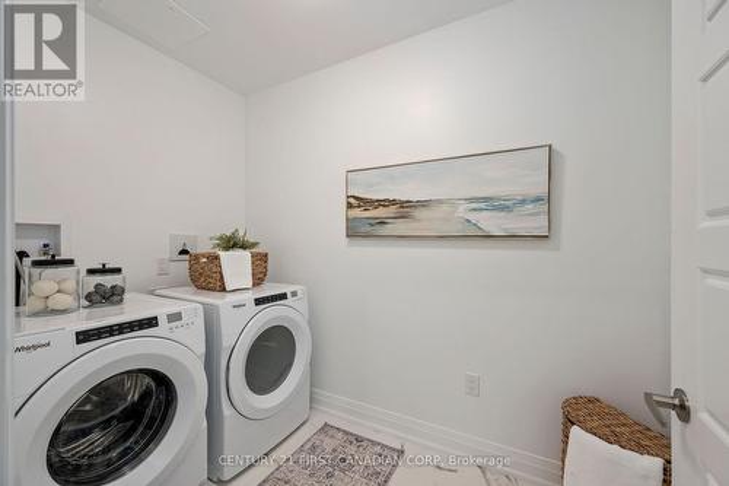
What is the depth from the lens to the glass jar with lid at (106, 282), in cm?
129.5
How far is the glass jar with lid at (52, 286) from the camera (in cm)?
112.3
